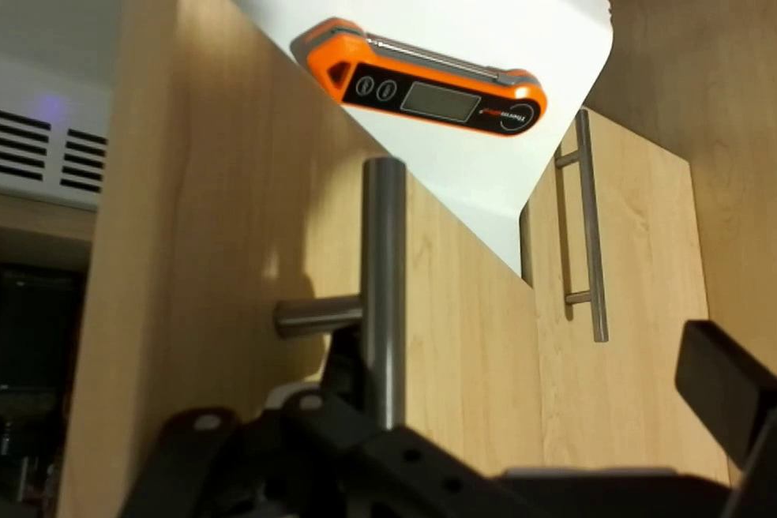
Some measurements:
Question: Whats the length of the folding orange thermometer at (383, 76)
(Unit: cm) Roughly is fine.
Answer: Approx. 16 centimetres.

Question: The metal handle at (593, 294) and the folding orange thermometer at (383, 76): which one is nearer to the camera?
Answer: The folding orange thermometer.

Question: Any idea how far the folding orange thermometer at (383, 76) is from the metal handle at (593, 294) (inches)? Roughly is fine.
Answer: Approx. 10 inches.

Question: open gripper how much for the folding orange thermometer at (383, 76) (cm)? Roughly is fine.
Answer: Approx. 4 centimetres.

